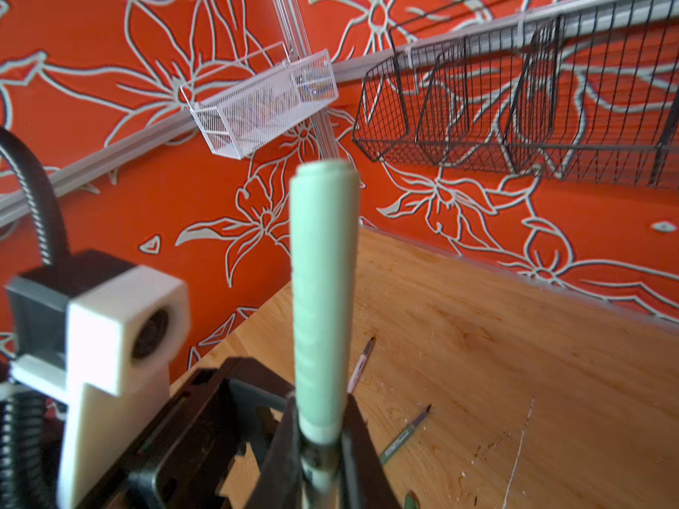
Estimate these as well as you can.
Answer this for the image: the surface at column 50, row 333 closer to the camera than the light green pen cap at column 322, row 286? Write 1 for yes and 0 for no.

0

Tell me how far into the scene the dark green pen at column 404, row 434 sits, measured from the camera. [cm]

~42.2 cm.

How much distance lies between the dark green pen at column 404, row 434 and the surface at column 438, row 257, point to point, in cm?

~36.8 cm.

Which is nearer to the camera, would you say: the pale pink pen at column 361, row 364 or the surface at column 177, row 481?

The surface at column 177, row 481.

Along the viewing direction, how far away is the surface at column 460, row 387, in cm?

~45.4 cm.

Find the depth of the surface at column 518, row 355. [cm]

~46.7 cm.

